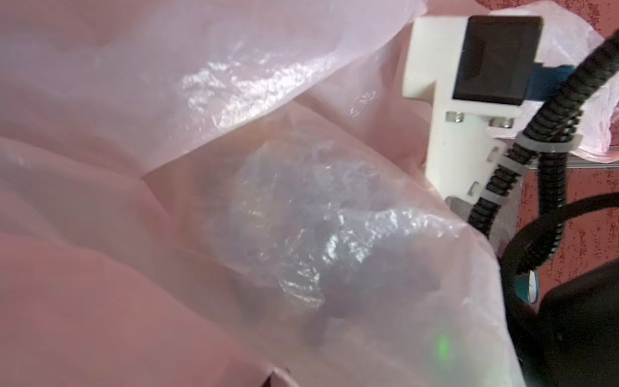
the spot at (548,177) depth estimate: 0.16 m.
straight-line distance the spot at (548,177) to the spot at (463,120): 0.04 m.
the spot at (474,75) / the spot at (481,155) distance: 0.03 m.
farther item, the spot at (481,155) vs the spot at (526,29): The spot at (481,155).
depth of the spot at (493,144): 0.16 m.
